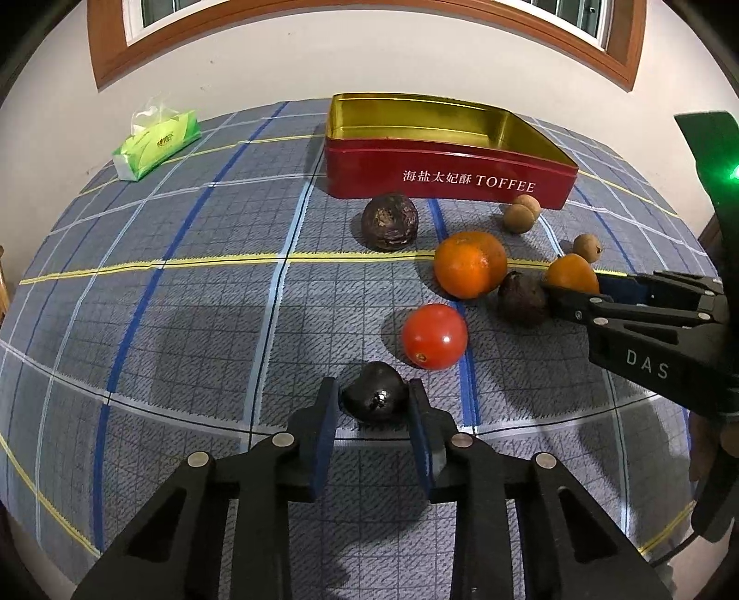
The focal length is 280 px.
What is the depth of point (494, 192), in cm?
21.1
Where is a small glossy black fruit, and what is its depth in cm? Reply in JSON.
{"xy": [375, 400], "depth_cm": 11.0}
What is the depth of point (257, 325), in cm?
15.0
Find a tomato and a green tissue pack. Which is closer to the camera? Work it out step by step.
Tomato: pixel (434, 336), depth ≈ 12.1 cm
Green tissue pack: pixel (157, 146), depth ≈ 27.1 cm
Compare the depths: 12.1 < 27.1
Answer: tomato
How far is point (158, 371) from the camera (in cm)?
13.0
